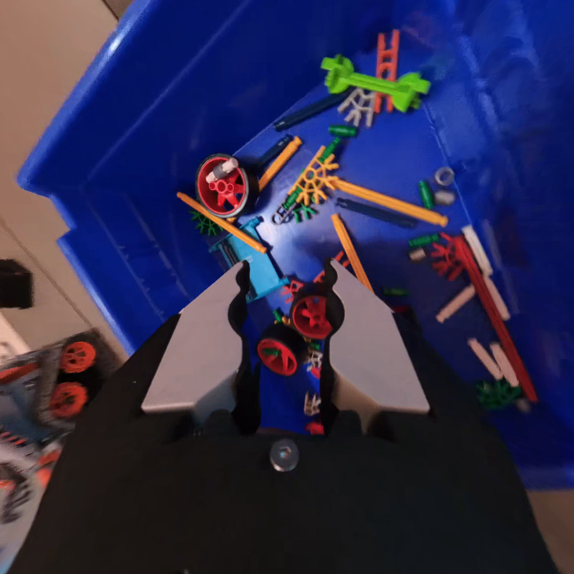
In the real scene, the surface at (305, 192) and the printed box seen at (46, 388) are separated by 325 mm, point to point.
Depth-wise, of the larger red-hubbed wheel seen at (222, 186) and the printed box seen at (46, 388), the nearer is the larger red-hubbed wheel.
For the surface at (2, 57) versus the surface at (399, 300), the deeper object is the surface at (2, 57).
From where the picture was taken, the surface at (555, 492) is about 193 mm away.
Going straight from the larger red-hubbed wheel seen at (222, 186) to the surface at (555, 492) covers 354 mm.
